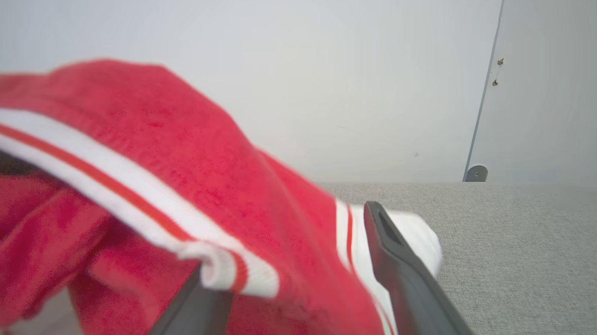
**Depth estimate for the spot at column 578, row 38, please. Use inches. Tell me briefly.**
It's 15.7 in away.

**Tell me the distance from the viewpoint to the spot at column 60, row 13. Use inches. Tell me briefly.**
Depth: 20.0 in.

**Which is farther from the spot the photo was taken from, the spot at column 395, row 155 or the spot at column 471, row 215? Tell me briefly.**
The spot at column 395, row 155 is deeper.

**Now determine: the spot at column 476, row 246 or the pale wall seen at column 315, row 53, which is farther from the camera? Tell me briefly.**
The pale wall seen at column 315, row 53, by depth.

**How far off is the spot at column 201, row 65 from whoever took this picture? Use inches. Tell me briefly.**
About 20.2 in from the camera.

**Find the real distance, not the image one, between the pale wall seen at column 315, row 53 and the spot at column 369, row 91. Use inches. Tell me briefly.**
About 4.8 in apart.

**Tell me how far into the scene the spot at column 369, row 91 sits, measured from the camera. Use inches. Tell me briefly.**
It's 19.2 in away.

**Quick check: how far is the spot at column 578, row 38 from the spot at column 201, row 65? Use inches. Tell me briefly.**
Best guess: 26.5 in.

